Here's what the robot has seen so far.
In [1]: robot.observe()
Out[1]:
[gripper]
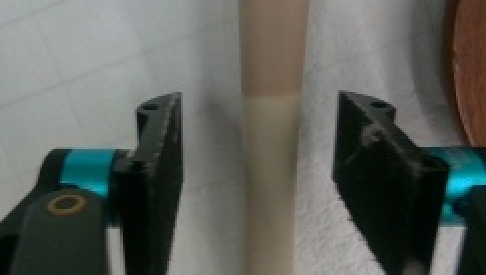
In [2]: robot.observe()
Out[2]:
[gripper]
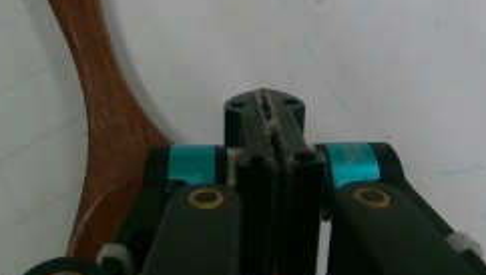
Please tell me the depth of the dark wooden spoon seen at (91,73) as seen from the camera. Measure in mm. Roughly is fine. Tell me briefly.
125 mm, roughly.
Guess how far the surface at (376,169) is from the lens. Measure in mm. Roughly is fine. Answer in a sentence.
It's 81 mm away.
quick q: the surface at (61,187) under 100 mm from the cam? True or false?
False.
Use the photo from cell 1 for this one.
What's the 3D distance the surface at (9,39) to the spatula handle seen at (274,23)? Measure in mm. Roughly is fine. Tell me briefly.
Roughly 72 mm.
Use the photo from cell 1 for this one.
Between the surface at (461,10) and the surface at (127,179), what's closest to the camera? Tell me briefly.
The surface at (127,179), I think.
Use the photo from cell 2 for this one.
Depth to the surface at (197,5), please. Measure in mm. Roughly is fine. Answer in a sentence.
It's 142 mm away.
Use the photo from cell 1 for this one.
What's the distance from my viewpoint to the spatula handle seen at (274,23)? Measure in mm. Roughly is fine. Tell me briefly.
Depth: 97 mm.
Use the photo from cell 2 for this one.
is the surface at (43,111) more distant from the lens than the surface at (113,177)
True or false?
True.
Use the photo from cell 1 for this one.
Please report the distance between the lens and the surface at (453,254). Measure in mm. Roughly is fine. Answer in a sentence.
The depth is 112 mm.
